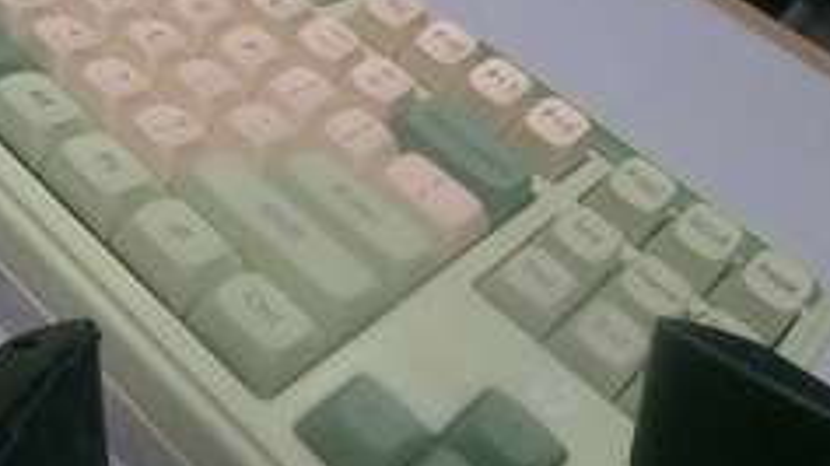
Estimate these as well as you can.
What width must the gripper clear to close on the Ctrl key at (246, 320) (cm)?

2.2 cm.

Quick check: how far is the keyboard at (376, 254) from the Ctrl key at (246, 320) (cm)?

3.4 cm.

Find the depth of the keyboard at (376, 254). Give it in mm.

159 mm.

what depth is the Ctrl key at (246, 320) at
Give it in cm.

14.1 cm.

